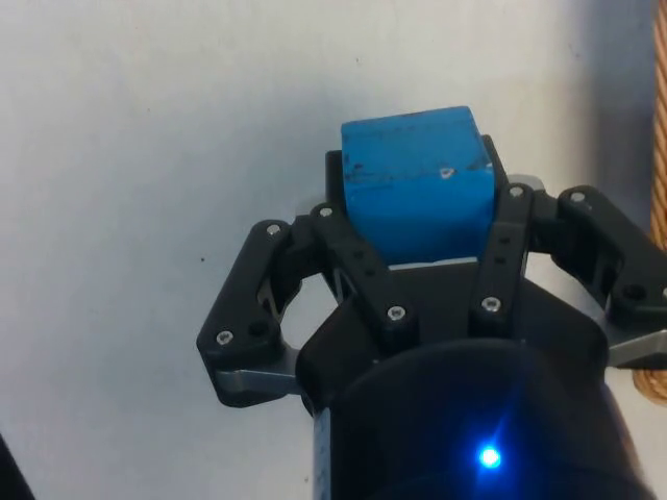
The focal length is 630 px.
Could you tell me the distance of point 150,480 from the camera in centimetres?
52.0

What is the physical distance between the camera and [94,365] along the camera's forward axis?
44.7 cm

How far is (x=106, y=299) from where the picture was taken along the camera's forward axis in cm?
41.4

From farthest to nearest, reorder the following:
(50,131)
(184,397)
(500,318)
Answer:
(184,397), (50,131), (500,318)

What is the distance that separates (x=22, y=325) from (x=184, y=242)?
0.133 metres

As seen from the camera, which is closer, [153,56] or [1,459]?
[153,56]

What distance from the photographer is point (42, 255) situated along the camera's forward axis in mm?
394

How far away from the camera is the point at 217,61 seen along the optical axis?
0.327 meters

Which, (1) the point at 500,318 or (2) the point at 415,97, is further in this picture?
(2) the point at 415,97

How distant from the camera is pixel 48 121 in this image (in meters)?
0.344

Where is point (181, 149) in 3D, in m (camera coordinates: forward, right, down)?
(0.354, -0.086, -0.062)

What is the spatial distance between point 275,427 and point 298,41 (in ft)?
0.955

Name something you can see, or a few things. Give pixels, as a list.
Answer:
- blue cube (416, 182)

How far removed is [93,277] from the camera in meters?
0.403

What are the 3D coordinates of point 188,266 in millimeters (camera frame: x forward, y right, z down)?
(399, -93, 3)

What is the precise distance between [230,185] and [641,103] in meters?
0.229

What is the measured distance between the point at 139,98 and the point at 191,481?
0.324m

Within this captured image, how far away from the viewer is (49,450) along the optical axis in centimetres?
49.8
